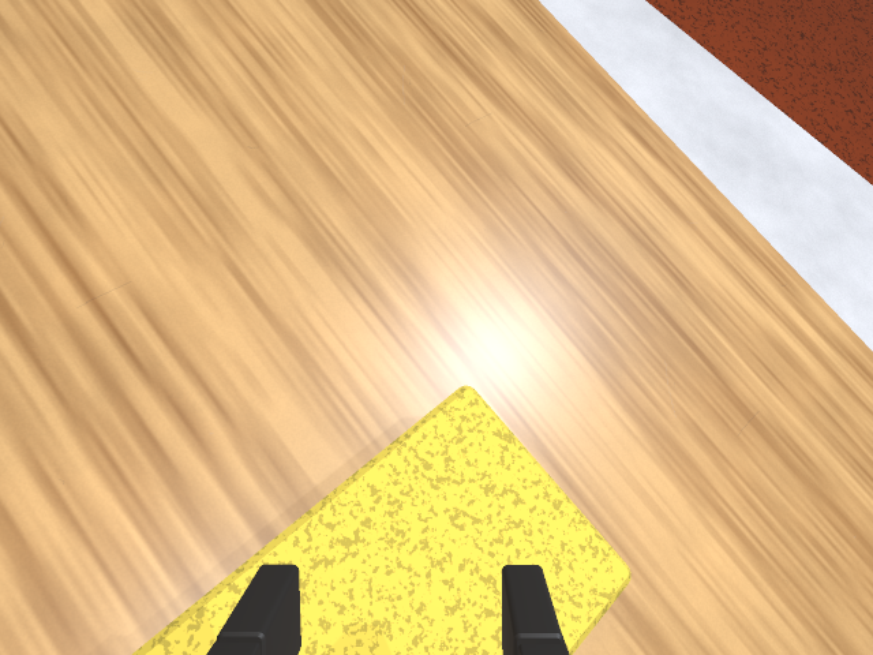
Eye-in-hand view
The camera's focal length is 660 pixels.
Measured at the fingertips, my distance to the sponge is 4.1 cm.
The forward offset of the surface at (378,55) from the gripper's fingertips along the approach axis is 17.1 cm.
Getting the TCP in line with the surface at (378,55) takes 2.1 cm left and 15.5 cm up.
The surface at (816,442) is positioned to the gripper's right.
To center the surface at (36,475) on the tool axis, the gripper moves 10.1 cm left and 1.0 cm up.
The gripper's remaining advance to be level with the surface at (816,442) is 13.7 cm.
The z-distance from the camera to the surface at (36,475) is 17.7 cm.
